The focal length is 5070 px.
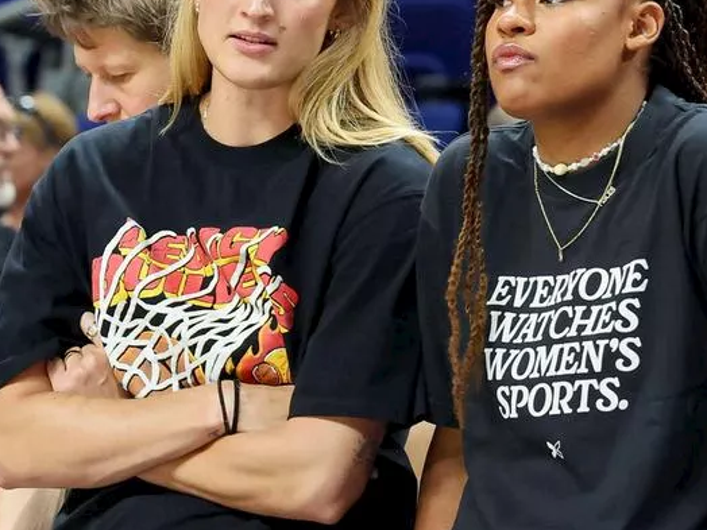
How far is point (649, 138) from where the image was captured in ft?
17.3

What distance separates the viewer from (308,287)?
5478 millimetres

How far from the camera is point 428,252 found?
5.46 meters

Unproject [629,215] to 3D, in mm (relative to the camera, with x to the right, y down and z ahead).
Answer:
(283, -51, 5196)

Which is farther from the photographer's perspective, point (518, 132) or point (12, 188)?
point (12, 188)

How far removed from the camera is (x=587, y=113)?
5.32 metres

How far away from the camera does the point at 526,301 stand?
5271 millimetres

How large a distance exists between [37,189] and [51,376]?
0.74 ft

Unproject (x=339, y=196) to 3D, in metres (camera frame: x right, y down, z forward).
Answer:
(-0.02, -0.08, 5.54)

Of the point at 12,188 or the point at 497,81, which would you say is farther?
the point at 12,188

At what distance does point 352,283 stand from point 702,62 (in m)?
0.45

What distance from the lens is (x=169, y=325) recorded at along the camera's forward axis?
5.50 m

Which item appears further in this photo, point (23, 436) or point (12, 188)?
point (12, 188)

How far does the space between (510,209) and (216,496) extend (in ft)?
1.43

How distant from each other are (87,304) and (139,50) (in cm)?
80

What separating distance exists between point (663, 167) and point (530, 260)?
203 millimetres

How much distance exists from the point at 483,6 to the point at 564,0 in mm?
300

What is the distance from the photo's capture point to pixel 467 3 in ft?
61.6

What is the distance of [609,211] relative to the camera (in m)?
5.23

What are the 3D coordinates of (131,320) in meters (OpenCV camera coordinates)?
(-0.24, 0.06, 5.54)

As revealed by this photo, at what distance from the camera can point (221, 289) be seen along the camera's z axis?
18.0ft
